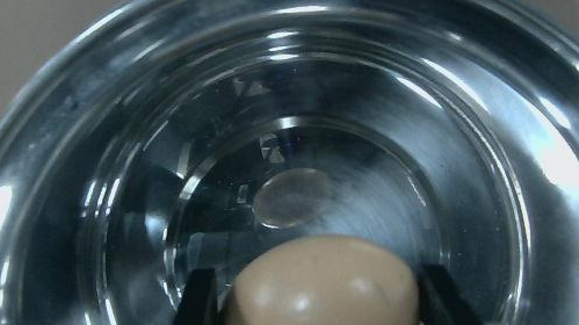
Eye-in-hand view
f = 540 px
1. Are my finger tips less than 1 cm off from the egg at 320,309? Yes or no?
no
